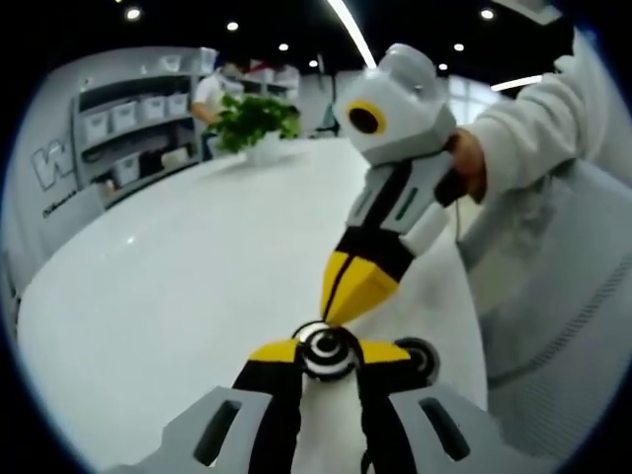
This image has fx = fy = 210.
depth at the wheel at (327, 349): 0.128 meters
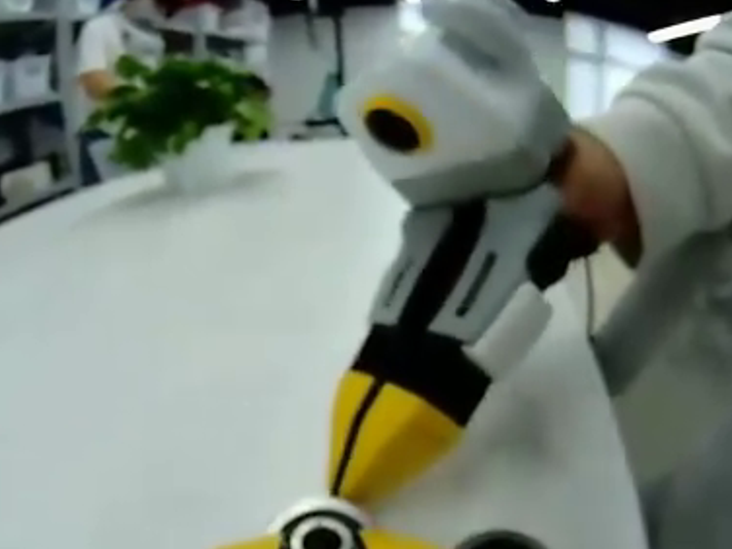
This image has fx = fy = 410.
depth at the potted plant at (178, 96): 0.637 meters
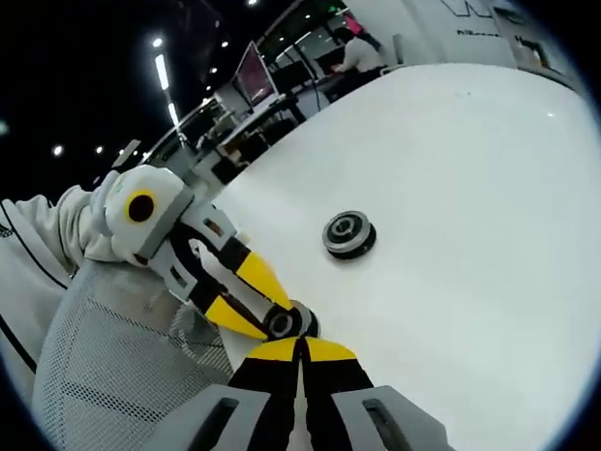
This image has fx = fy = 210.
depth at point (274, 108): 0.619 meters
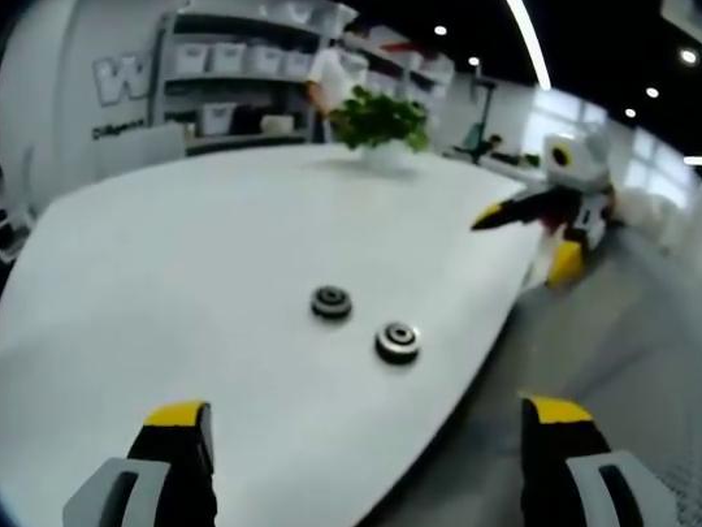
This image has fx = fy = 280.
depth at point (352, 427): 0.182 meters
